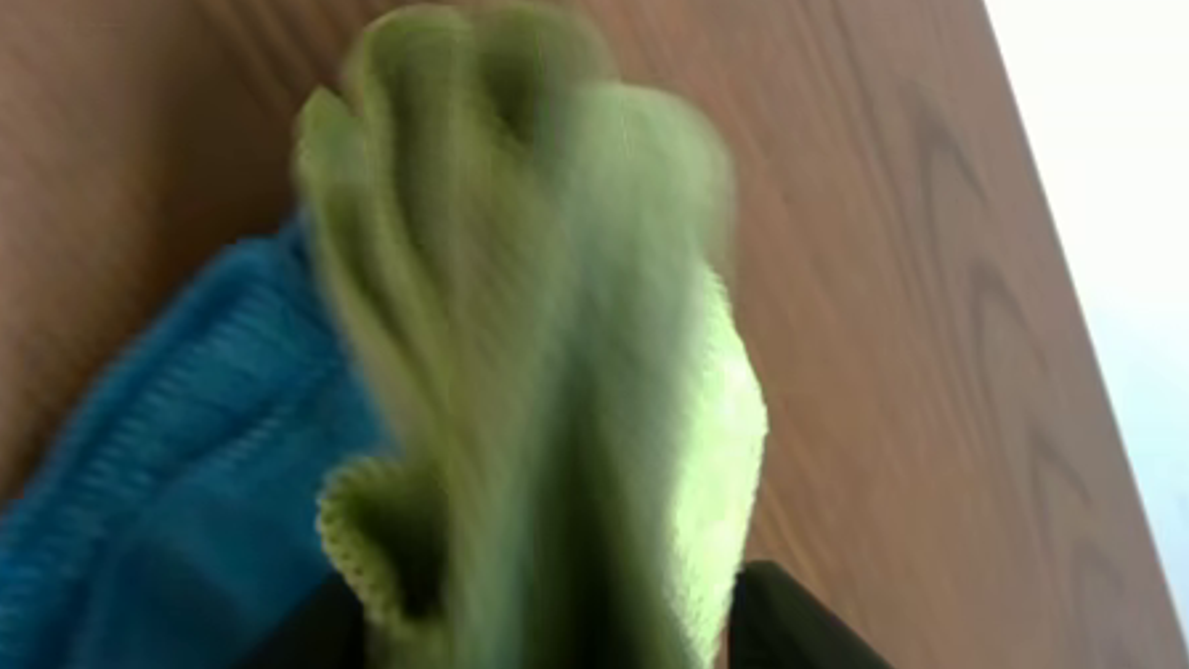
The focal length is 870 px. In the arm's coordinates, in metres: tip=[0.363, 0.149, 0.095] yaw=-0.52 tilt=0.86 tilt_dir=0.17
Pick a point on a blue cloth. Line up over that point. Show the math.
Blue cloth: at (51, 641)
Where the gripper would land: (261, 506)
Offset right in the picture ≈ -0.027 m
Offset up in the picture ≈ -0.021 m
Picture right, in the arm's axes = (cos(yaw), sin(yaw)) = (cos(-0.52), sin(-0.52)) = (0.868, -0.497)
Picture up, in the arm's axes = (-sin(yaw), cos(yaw)) = (0.497, 0.868)
Move = offset right * picture right + offset up * picture up = -0.027 * (0.868, -0.497) + (-0.021) * (0.497, 0.868) = (-0.034, -0.005) m
Goal = tip + move = (0.363, 0.149) + (-0.034, -0.005) = (0.329, 0.144) m
Distance to move = sqrt((-0.034)^2 + (-0.005)^2) = 0.034 m
Lined up already (within 0.02 m)? 0.034 >= 0.02, so no
